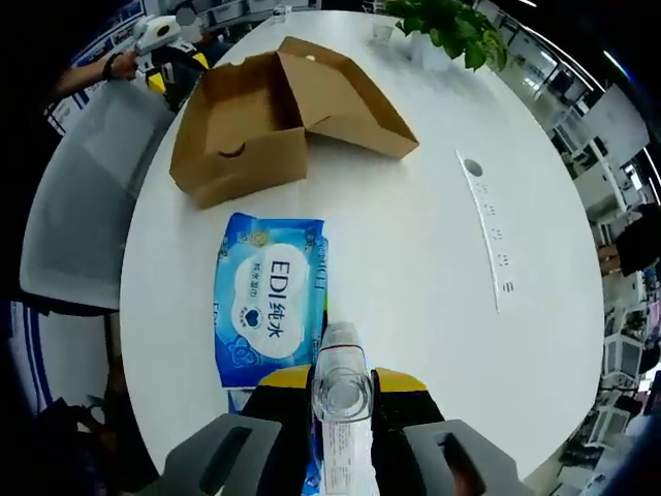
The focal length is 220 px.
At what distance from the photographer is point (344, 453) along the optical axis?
14.1cm

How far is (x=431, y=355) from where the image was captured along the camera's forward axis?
229mm

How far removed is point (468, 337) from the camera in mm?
237

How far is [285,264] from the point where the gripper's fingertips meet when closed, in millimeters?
117

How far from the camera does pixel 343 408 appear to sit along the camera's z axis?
0.08m

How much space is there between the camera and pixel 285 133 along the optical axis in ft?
0.60

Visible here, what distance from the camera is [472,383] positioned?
0.728 feet

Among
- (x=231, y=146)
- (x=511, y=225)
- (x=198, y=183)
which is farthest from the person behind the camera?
(x=511, y=225)

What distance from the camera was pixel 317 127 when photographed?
18.3cm

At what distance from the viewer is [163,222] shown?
0.24m

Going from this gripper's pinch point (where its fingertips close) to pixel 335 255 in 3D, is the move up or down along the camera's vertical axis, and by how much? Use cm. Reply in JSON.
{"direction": "up", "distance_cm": 6.6}

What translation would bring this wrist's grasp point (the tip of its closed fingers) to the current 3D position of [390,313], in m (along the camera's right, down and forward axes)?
(0.045, 0.000, 0.110)

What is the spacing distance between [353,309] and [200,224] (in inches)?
8.81

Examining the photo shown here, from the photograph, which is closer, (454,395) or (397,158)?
(454,395)

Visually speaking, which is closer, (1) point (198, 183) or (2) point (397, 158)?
(1) point (198, 183)

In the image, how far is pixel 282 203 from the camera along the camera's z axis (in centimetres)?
26.0

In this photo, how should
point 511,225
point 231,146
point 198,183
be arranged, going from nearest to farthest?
point 231,146 < point 198,183 < point 511,225

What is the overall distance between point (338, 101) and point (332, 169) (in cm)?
12.1

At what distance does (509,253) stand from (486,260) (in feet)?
0.20

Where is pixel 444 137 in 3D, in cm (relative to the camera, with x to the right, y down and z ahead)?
(19.2, -23.5, 32.2)

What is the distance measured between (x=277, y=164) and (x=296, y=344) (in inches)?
7.65

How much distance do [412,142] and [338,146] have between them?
110 millimetres

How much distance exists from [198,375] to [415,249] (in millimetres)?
310

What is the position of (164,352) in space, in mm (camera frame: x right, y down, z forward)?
(-227, 114, 197)

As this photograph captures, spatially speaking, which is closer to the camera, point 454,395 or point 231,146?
point 231,146

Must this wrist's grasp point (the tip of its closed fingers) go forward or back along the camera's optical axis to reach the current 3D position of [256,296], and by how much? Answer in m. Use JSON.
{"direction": "forward", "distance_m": 0.070}

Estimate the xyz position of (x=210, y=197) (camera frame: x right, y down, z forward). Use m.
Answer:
(-0.164, -0.084, 0.232)
